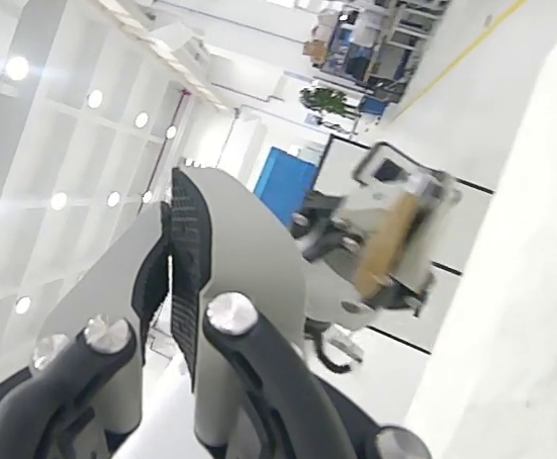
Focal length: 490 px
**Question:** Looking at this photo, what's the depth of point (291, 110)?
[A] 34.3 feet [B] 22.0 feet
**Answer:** [B]

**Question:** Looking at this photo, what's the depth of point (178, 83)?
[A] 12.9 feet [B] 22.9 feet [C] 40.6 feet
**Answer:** [B]

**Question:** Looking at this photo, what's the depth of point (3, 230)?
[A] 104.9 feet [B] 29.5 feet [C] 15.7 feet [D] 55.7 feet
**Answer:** [C]

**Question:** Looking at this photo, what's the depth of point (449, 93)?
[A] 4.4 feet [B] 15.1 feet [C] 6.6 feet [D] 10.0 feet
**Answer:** [B]

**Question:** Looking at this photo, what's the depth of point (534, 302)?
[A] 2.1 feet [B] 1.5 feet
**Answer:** [B]

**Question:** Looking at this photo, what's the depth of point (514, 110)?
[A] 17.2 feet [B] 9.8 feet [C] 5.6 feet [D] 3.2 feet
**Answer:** [B]

